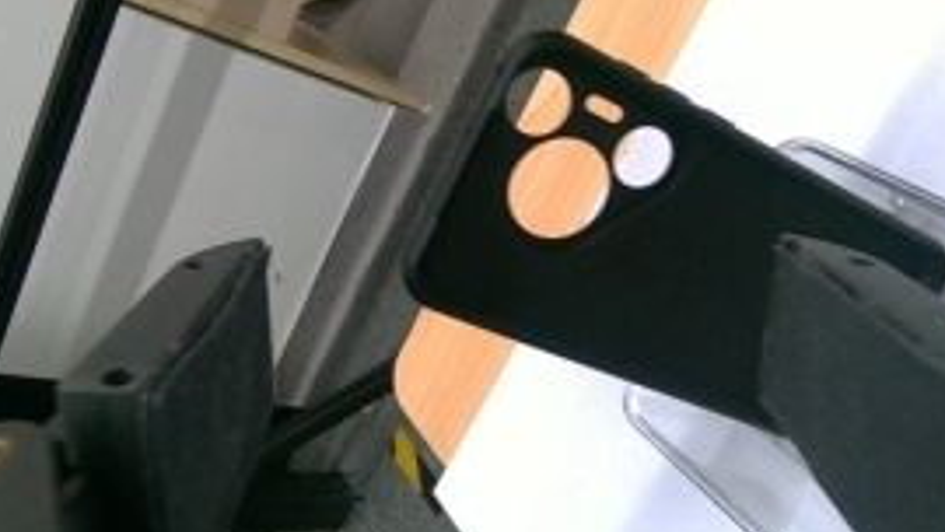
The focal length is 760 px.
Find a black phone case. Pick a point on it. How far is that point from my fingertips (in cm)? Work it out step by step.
Where the fingertips would meet: at (507, 294), depth ~ 11.4 cm
Black phone case: at (635, 295), depth ~ 22.1 cm
Ahead = object depth - fingertip depth = 22.1 - 11.4 = 10.7 cm
Right of the fingertips ~ 4.6 cm
Down from the fingertips ~ 0.8 cm
Straight-line distance = sqrt(ahead**2 + right**2 + down**2) = sqrt(10.7**2 + 4.6**2 + 0.8**2) = 11.7 cm
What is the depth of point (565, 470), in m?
0.346
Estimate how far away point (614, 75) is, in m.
0.192
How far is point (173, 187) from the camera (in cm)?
132.9
